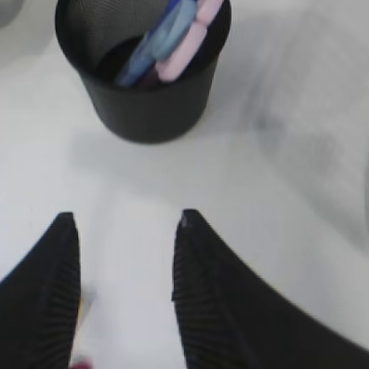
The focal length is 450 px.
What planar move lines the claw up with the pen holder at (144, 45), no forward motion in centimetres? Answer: Right by 1.4 centimeters and up by 1.3 centimeters.
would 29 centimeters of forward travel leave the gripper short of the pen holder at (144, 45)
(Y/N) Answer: N.
